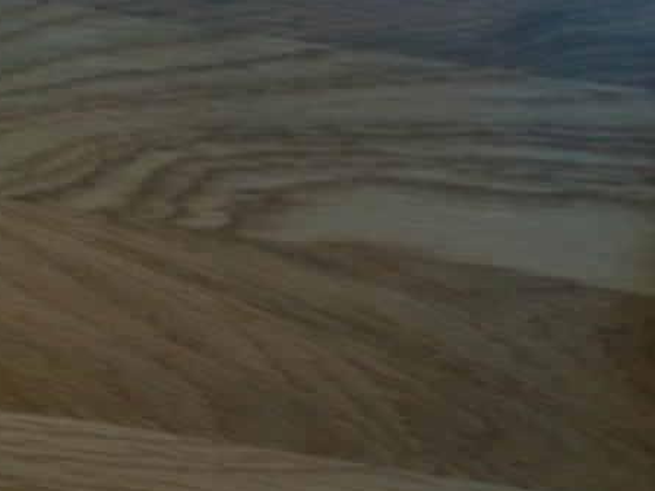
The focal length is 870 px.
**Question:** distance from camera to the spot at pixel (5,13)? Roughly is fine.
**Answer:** 0.21 meters

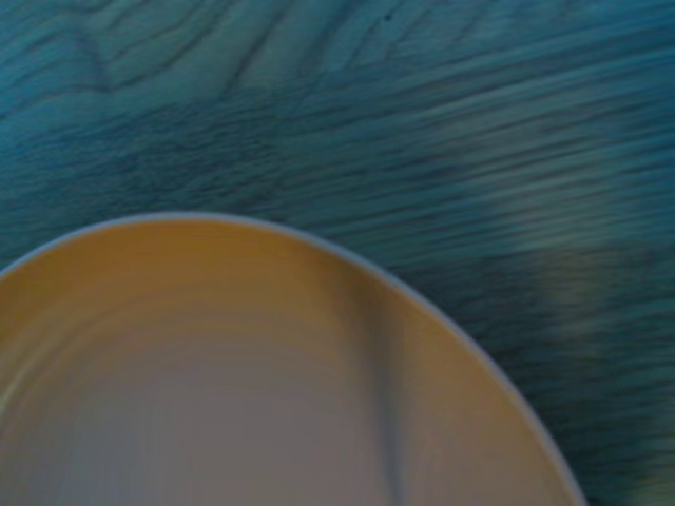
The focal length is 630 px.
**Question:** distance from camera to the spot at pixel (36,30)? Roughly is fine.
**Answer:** 0.19 meters

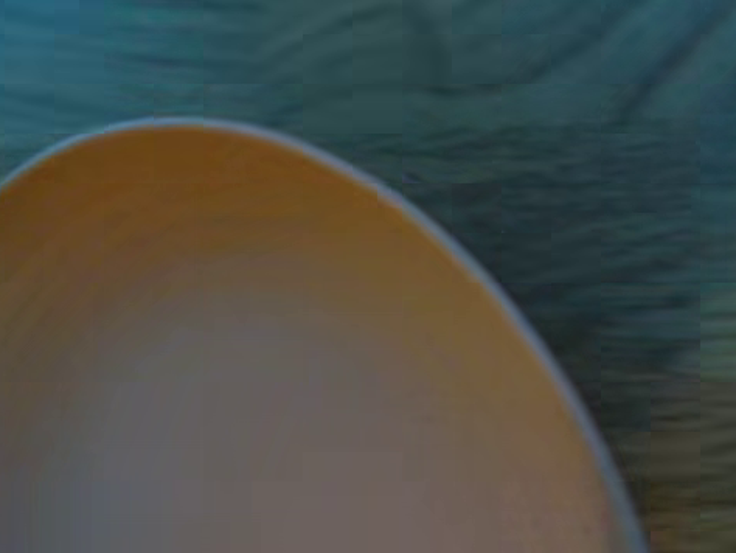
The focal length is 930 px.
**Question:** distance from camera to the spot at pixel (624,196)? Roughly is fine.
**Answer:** 0.19 meters

